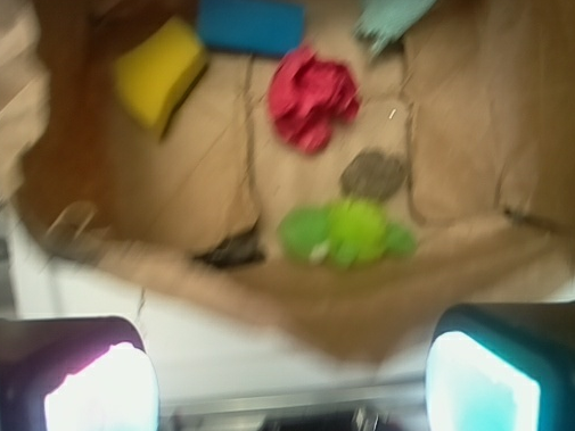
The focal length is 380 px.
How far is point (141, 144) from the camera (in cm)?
23.9
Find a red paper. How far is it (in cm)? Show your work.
Pixel: (312, 97)
Opposite edges: (288, 143), (334, 60)
Size in pixels = √((334 − 288)² + (143 − 60)²) = 95 px
Actual size ≈ 5.2 cm
Depth = focal length × actual size ÷ size in pixels = 380 × 5.2 ÷ 95 = 20.8 cm
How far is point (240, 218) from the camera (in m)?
0.235
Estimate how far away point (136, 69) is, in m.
0.212
